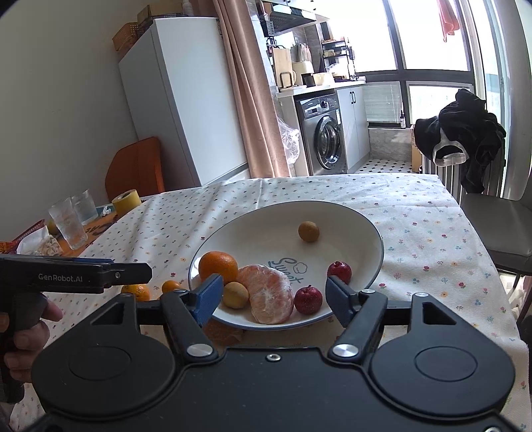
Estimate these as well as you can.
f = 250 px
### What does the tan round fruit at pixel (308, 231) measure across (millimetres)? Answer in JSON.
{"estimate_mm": 27}

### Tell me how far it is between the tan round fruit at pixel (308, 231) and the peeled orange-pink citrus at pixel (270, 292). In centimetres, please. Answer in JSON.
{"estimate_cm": 10.9}

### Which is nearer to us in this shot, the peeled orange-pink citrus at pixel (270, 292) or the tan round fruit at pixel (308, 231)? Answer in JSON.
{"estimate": "peeled orange-pink citrus"}

